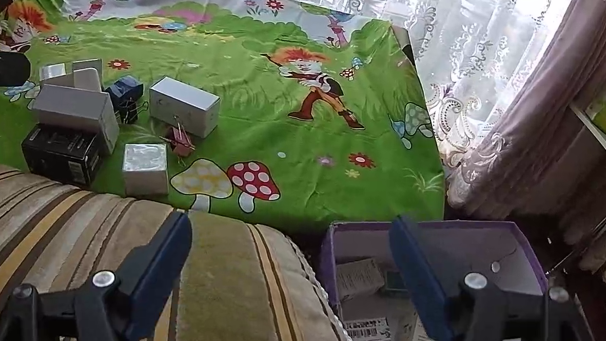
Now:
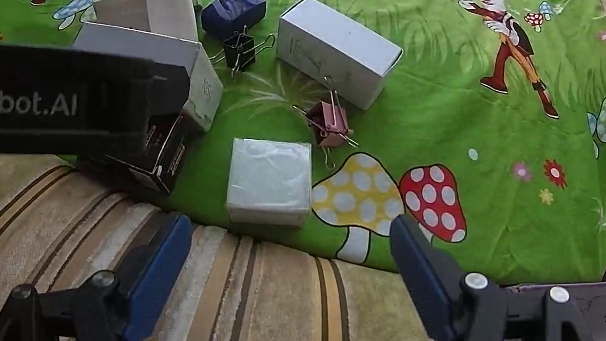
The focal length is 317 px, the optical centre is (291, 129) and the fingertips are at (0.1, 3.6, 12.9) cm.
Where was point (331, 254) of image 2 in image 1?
[186, 207]
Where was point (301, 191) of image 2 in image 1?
[160, 163]
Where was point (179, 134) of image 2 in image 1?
[95, 147]
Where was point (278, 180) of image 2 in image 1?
[148, 160]
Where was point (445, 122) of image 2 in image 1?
[259, 139]
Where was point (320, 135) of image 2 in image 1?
[173, 145]
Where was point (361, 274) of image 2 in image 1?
[203, 215]
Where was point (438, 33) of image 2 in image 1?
[258, 93]
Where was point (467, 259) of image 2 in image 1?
[285, 209]
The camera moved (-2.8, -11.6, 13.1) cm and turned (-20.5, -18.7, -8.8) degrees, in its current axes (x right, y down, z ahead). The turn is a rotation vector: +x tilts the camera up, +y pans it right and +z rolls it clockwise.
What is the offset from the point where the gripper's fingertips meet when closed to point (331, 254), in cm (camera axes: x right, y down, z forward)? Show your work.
In image 1: (186, 207)
Lens distortion: small
Corrected for the turn = (186, 207) rotated by (20.5, 18.7, 8.8) degrees = (293, 82)
Parallax in y = 82 - 254 = -172 px
Pixels from centre = 82 - 129 = -47 px
Depth = (focal length * move down - pixels from centre * move ahead) / parallax = (317 * (-11.6) - (-47) * 13.1) / (-172) = (-3677.2 - (-615.7)) / (-172) = -3061.5 / (-172) = 17.8 cm
Right of the camera ~ 2.4 cm
Down from the camera ~ 7.4 cm
From the fingertips = (right, down, depth) - fingertips = (2.4, 7.4, 17.8) - (0.1, 3.6, 12.9) = (2.3, 3.8, 4.9) cm
Between the fingers? no
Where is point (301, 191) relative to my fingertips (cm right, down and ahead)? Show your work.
In image 1: (160, 163)
Lens distortion: small
Corrected for the turn = (160, 163) rotated by (20.5, 18.7, 8.8) degrees = (274, 37)
Parallax in y = 37 - 191 = -154 px
Pixels from centre = 37 - 129 = -92 px
Depth = (focal length * move down - pixels from centre * move ahead) / parallax = (317 * (-11.6) - (-92) * 13.1) / (-154) = (-3677.2 - (-1205.2)) / (-154) = -2472 / (-154) = 16.1 cm
Right of the camera = (x - centre x) * depth / focal length = (301 - 291) * 16.1 / 317 = 0.5 cm
Down from the camera = (y - centre y) * depth / focal length = (191 - 129) * 16.1 / 317 = 3.1 cm
From the fingertips = (right, down, depth) - fingertips = (0.5, 3.1, 16.1) - (0.1, 3.6, 12.9) = (0.4, -0.5, 3.2) cm
Between the fingers? no
